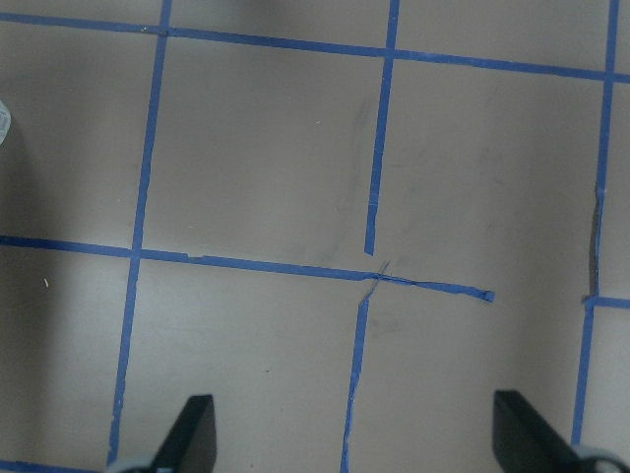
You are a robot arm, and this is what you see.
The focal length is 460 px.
The range from the camera to the surface at x=225, y=180 is 19 inches.
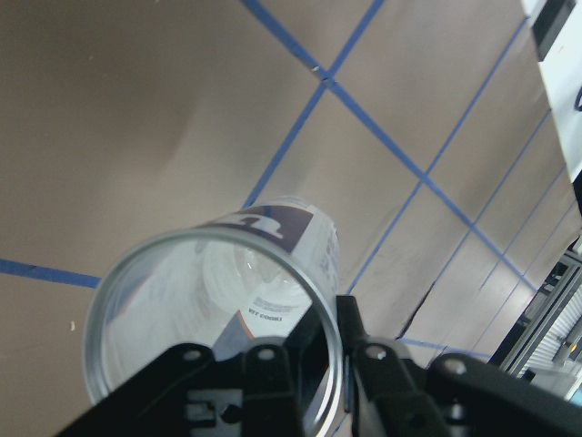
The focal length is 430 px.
The range from the camera to the surface at x=514, y=387 is 4 inches.
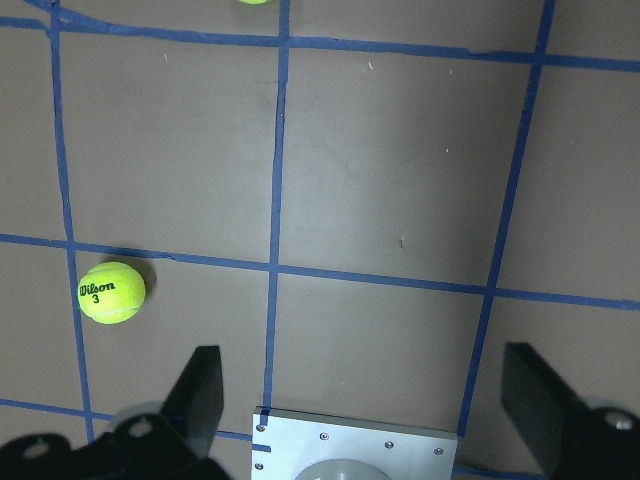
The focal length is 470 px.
The range from the camera to the surface at x=385, y=205 is 19 inches.
